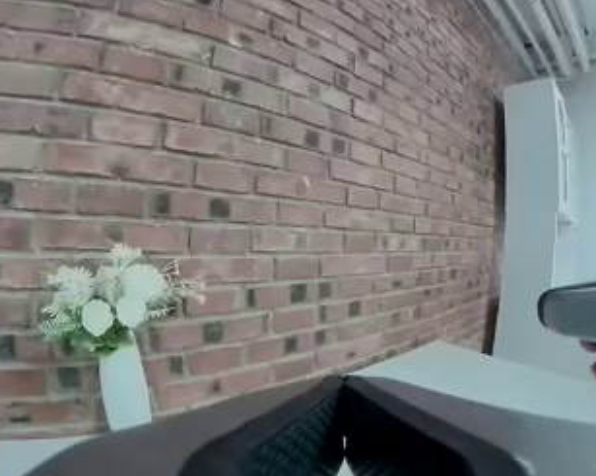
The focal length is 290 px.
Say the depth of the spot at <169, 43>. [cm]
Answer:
47.2 cm
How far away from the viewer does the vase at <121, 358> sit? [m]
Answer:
0.406 m
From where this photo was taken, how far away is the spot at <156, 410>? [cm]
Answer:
48.7 cm
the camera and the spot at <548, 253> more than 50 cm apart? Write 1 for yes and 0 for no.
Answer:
1
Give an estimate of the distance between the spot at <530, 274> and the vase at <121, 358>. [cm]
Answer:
148.8 cm
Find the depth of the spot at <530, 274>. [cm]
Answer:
107.5 cm
